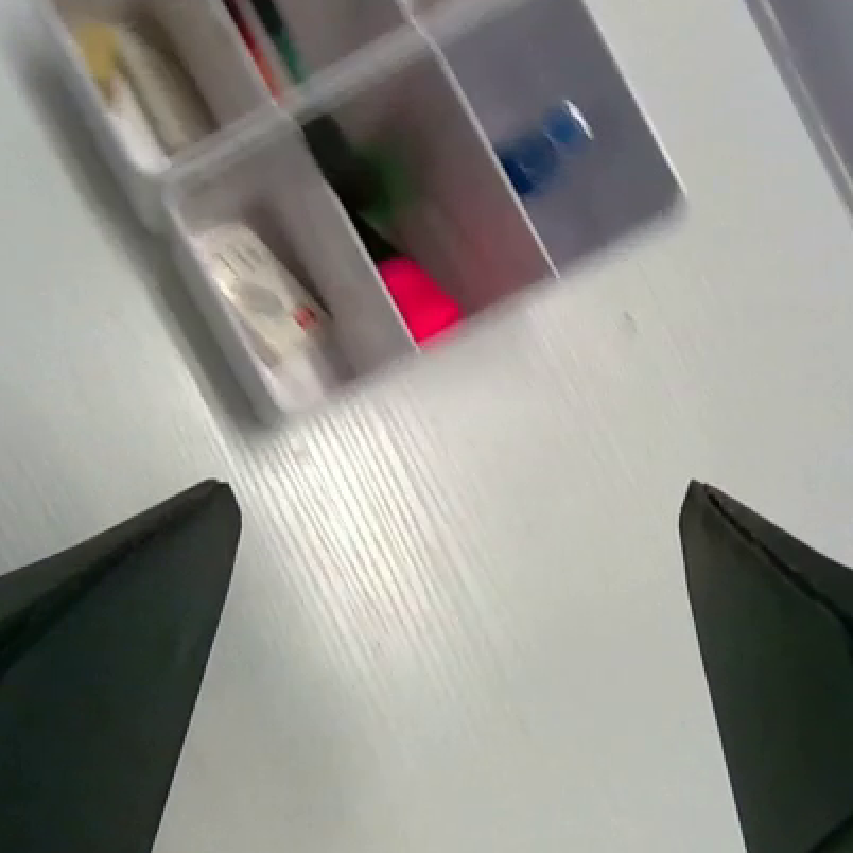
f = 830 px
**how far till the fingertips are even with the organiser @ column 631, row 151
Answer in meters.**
0.170 meters

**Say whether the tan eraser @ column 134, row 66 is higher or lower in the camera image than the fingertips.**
higher

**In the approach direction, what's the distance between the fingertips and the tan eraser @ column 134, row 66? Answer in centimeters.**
24.9 centimeters

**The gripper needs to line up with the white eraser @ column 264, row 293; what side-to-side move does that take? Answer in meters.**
left by 0.094 meters

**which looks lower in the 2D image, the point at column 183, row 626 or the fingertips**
the point at column 183, row 626

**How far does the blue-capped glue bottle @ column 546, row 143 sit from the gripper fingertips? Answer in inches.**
6.8 inches

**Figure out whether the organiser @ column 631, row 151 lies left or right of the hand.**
right

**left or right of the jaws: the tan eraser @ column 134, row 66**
left

